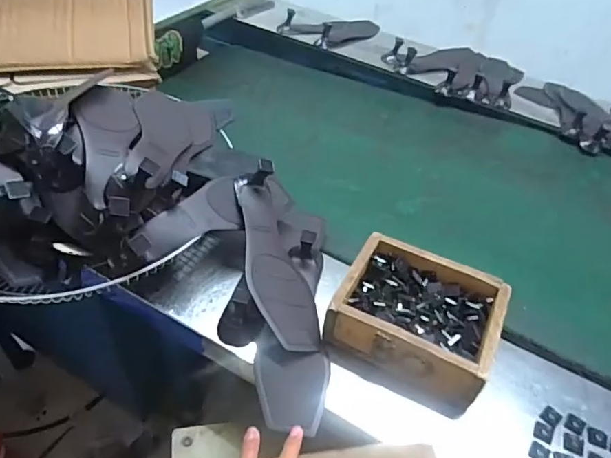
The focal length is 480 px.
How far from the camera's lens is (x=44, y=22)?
2.774ft

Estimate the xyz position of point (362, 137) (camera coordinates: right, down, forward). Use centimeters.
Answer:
(11.3, -18.0, 94.8)

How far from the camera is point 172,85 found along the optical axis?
1111 mm

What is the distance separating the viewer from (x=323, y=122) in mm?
978

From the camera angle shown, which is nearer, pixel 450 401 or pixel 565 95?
pixel 450 401

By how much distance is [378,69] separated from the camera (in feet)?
3.65

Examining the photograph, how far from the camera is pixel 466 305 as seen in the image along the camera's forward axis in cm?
58.5

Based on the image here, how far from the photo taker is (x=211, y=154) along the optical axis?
68.5 centimetres

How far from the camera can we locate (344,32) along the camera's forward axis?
47.58 inches

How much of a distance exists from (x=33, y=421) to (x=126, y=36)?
3.409ft

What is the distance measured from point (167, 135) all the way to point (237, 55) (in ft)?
2.26

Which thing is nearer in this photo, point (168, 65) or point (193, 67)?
point (168, 65)

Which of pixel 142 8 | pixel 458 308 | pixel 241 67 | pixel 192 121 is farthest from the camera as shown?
pixel 241 67

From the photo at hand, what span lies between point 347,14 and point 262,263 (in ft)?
5.67

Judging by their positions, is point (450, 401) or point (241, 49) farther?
point (241, 49)

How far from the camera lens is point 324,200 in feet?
2.63

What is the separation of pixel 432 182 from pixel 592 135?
0.35 meters

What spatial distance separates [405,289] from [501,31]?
5.042 ft

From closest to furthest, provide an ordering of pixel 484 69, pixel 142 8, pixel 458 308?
pixel 458 308, pixel 142 8, pixel 484 69

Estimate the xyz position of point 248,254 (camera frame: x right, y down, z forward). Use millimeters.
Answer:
(-68, 31, 575)

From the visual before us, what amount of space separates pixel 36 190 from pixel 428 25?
1706mm

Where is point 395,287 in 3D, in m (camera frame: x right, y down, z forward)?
(0.112, 0.073, 0.600)

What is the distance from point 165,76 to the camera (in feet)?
3.78
